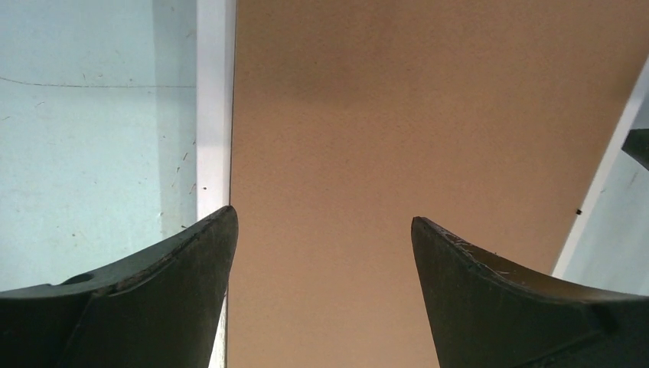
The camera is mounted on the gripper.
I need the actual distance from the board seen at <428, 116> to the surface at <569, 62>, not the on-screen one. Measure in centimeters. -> 11.8 cm
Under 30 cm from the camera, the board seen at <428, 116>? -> yes
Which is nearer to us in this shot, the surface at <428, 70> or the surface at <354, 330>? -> It looks like the surface at <428, 70> is nearer.
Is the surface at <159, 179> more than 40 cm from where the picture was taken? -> no
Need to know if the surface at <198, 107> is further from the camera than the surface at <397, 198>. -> no
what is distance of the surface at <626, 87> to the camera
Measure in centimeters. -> Maybe 26.1 cm.
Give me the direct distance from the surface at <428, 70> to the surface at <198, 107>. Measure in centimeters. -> Roughly 13.6 cm.
